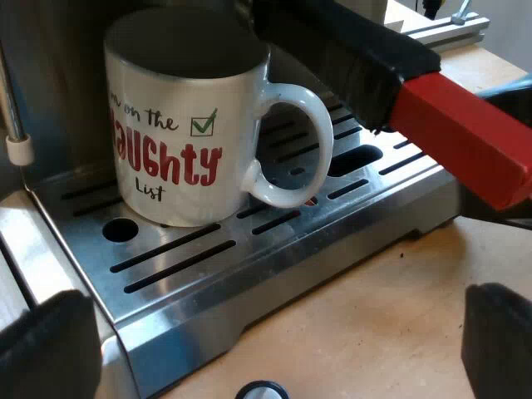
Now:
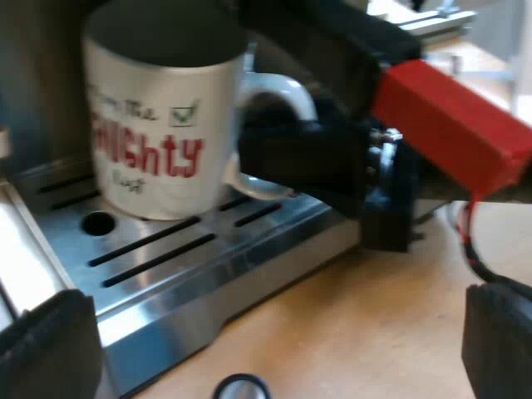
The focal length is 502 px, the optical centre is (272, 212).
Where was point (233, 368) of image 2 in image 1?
[254, 375]
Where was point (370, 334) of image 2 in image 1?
[389, 342]
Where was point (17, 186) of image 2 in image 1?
[41, 193]
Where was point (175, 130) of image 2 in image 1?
[195, 139]
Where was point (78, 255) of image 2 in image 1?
[100, 261]
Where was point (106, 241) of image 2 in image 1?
[128, 247]
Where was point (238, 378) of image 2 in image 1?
[258, 385]
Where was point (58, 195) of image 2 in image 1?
[82, 202]
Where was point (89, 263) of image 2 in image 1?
[111, 270]
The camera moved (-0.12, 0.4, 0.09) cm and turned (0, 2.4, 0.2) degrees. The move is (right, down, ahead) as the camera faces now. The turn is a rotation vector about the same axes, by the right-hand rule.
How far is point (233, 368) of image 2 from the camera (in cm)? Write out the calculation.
In image 1: (254, 375)
Lens distortion: small
Corrected for the turn = (254, 375) rotated by (0, -2.4, -0.2) degrees = (233, 375)
Disparity in y = 375 - 368 = 7 px, too small to triangulate
Depth by eye ≈ 28.7 cm
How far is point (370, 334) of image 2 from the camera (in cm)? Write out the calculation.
In image 1: (389, 342)
Lens distortion: small
Corrected for the turn = (389, 342) rotated by (0, -2.4, -0.2) degrees = (367, 340)
Disparity in y = 340 - 334 = 6 px, too small to triangulate
Depth by eye ≈ 31.8 cm
